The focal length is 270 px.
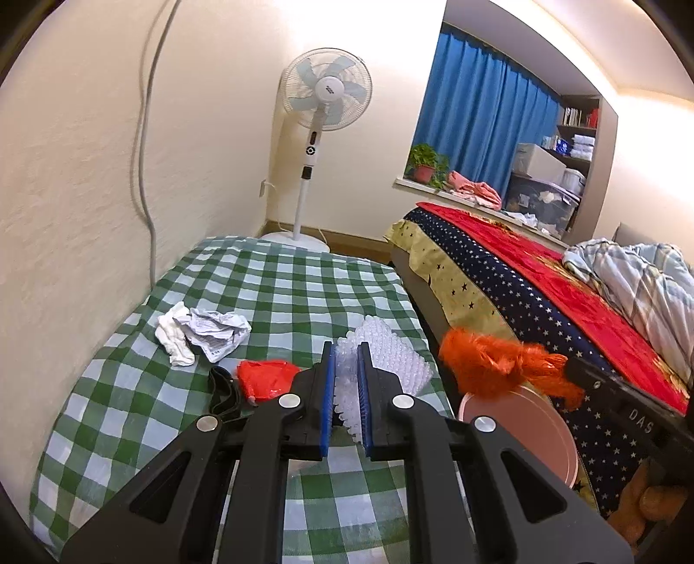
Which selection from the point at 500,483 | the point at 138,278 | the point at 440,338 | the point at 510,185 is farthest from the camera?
the point at 510,185

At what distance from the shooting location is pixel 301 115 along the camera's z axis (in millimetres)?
1096

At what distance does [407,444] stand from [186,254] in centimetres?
58.7

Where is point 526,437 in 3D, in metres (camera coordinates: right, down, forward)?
(0.332, 0.287, 0.352)

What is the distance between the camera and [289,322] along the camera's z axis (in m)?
0.393

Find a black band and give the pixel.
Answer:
(221, 391)

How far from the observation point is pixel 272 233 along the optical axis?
1535mm

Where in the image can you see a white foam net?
(382, 354)

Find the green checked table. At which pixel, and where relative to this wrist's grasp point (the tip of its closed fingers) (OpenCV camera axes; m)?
[278,286], offset (-0.129, -0.029, 0.358)

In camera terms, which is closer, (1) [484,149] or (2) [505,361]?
(2) [505,361]

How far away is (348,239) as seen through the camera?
1692 millimetres

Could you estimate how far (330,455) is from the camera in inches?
8.83

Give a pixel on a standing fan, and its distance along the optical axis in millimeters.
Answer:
(321, 109), 1071 millimeters

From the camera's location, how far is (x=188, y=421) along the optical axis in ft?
0.682

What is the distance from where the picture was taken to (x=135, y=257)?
30.8 cm

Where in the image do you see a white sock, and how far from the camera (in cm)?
[174,339], 27.9 cm

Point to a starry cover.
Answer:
(542, 304)

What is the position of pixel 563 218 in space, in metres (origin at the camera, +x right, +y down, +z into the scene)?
(1.986, -0.605, 1.814)

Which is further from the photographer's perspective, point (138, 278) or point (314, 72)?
point (314, 72)

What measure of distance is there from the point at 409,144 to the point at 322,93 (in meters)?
0.691

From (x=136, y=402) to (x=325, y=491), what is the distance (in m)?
0.205

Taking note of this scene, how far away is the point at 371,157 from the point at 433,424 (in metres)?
1.615

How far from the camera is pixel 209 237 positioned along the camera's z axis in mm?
644
